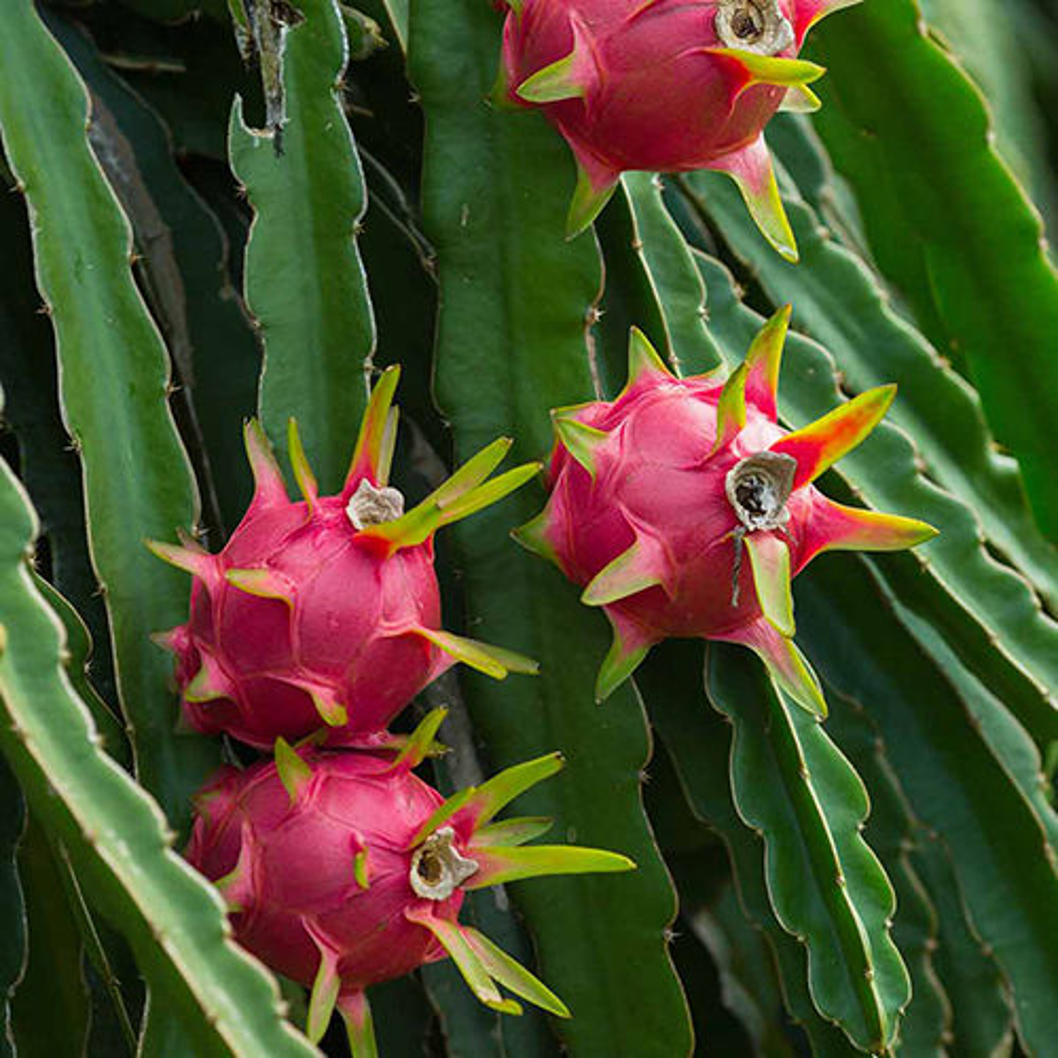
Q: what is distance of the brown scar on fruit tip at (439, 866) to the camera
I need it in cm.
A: 85.0 centimeters
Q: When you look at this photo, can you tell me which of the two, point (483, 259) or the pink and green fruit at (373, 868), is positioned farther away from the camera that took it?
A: point (483, 259)
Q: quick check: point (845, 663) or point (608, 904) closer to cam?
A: point (608, 904)
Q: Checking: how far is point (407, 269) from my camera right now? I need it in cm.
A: 104.7 centimeters
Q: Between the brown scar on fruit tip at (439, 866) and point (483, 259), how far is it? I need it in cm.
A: 24.8 centimeters
